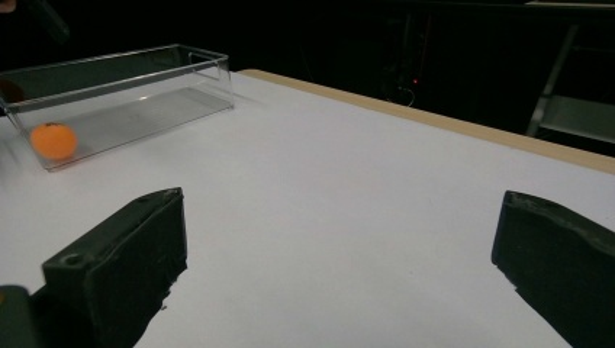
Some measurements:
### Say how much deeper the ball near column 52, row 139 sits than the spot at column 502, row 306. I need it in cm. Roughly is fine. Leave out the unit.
14

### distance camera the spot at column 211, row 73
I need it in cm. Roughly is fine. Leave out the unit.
44

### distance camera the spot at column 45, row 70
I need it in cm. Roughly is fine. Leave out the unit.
43

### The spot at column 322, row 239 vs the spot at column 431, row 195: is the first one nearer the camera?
Yes.

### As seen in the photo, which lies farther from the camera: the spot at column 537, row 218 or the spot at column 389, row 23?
spot at column 389, row 23

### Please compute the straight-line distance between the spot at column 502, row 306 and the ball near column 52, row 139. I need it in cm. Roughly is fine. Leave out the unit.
44

